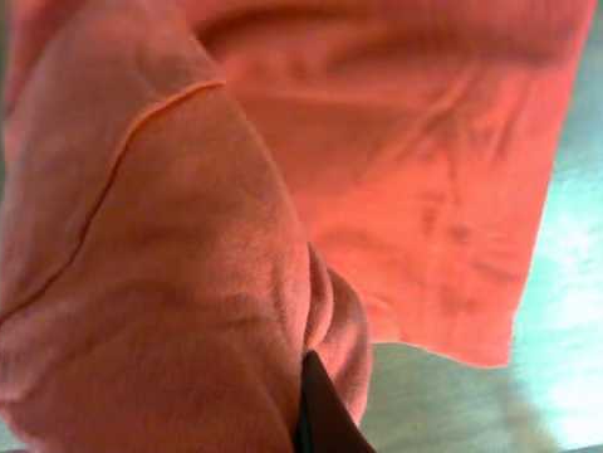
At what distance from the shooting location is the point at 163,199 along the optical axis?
0.324 ft

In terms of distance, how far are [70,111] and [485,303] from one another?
20.6 cm

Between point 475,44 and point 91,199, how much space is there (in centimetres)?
15.7

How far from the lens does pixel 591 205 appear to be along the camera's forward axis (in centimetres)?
21.8

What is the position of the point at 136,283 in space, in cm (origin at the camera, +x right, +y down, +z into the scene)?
(-3.7, 1.3, 8.9)

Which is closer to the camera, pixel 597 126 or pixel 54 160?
pixel 54 160

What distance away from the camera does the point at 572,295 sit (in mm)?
244

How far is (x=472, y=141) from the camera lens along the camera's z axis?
0.18 meters

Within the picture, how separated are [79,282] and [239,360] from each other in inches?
1.85

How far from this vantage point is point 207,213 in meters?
0.10

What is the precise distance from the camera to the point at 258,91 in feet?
0.58

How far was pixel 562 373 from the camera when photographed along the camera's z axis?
271 mm

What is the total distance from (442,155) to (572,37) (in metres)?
0.07

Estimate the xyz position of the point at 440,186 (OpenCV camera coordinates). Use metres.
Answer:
(0.066, -0.019, 0.196)

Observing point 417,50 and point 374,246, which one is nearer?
point 417,50

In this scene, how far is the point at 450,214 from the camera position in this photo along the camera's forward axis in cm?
20.2

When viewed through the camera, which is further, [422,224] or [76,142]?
[422,224]

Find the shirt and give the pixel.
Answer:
(263, 189)
